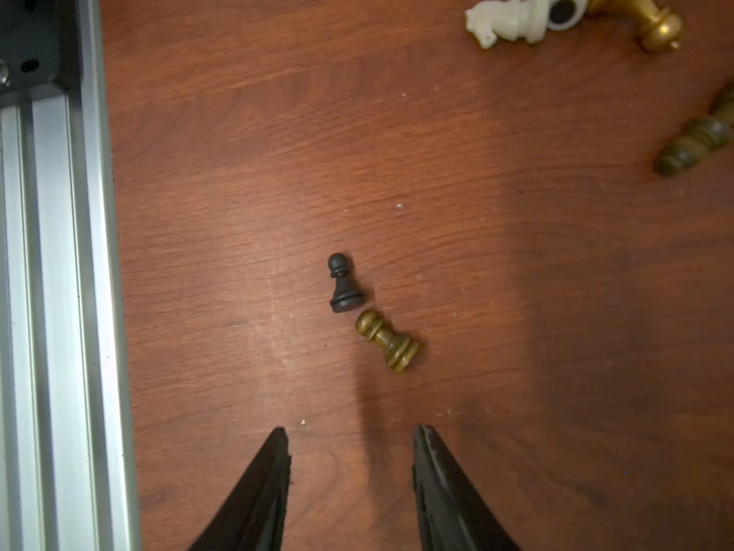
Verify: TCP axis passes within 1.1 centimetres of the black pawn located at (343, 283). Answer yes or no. No.
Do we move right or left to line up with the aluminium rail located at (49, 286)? Left.
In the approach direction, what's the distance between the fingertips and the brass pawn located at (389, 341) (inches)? 1.7 inches.
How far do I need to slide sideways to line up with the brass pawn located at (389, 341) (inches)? Right: 0.5 inches.
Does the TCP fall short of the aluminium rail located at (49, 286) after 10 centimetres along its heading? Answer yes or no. No.
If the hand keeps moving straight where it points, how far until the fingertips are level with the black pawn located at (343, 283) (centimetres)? 5.4 centimetres.
